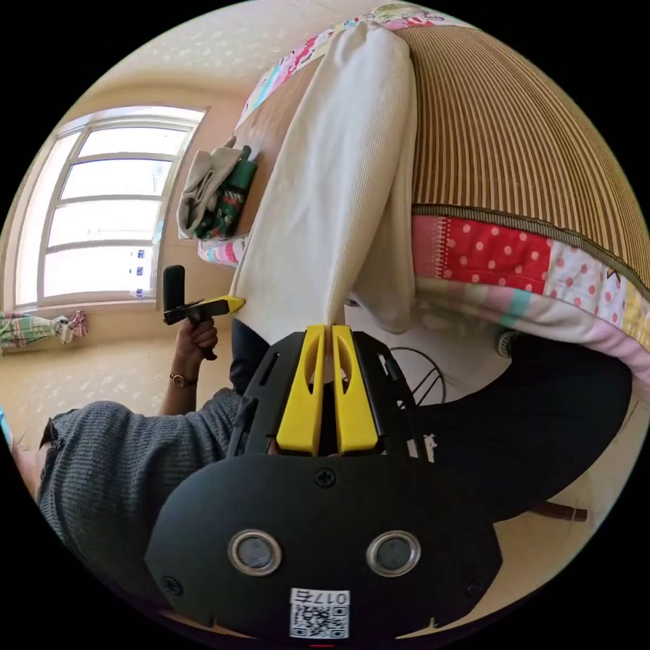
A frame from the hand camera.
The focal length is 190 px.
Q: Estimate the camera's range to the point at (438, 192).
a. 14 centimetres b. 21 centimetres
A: a. 14 centimetres
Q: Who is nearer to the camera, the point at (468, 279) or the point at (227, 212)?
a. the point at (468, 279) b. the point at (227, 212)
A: a. the point at (468, 279)
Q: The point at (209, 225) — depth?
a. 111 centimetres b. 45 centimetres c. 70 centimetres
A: b. 45 centimetres
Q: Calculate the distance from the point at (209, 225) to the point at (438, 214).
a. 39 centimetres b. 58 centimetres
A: b. 58 centimetres
